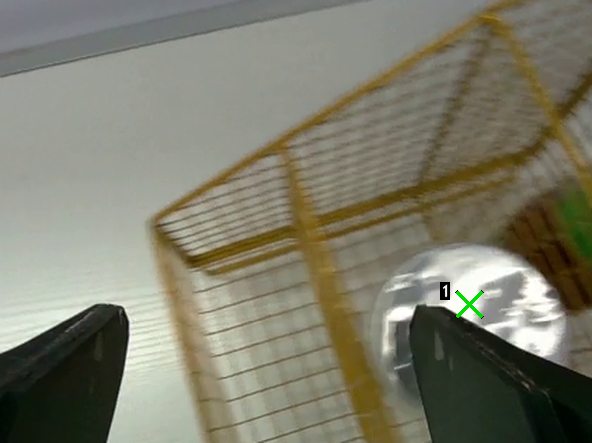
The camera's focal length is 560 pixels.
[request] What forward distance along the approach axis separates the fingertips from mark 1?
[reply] 1.4 cm
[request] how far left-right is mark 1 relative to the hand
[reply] Right by 6.2 cm
